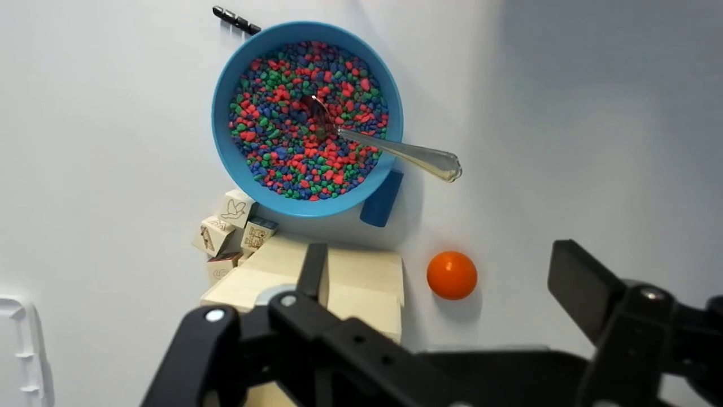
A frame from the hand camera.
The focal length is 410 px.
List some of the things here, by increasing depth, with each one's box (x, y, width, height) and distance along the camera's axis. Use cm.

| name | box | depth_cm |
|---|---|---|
| metal spoon | [300, 96, 162, 87] | 32.9 |
| blue bowl | [212, 21, 191, 196] | 38.3 |
| colorful gravel | [229, 41, 160, 160] | 40.8 |
| orange ball | [427, 251, 50, 49] | 42.7 |
| wooden stamp block | [217, 189, 40, 39] | 45.0 |
| wooden stamp block | [241, 217, 37, 35] | 45.3 |
| wooden stamp block | [192, 217, 44, 39] | 45.5 |
| wooden stamp block | [207, 253, 41, 34] | 46.1 |
| white plastic tray | [0, 294, 48, 113] | 53.3 |

